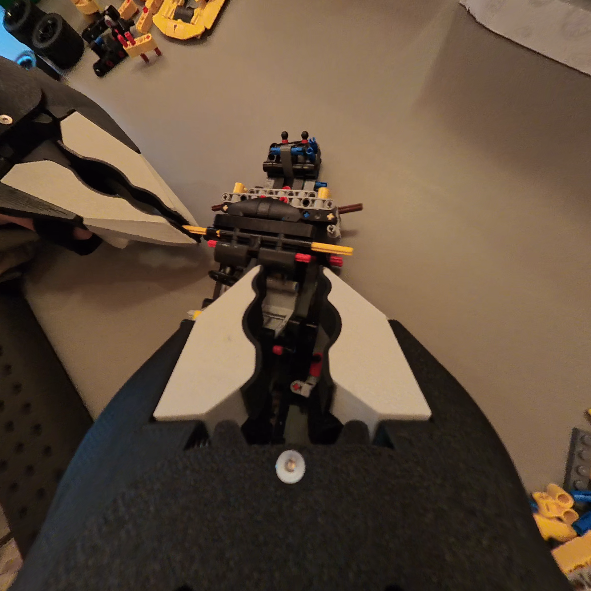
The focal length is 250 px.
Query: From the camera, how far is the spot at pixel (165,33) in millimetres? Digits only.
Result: 246
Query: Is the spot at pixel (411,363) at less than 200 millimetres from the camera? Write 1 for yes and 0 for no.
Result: 1
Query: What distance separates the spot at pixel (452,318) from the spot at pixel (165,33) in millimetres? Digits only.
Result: 368
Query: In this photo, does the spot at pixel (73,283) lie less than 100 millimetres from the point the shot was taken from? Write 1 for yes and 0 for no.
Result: 0
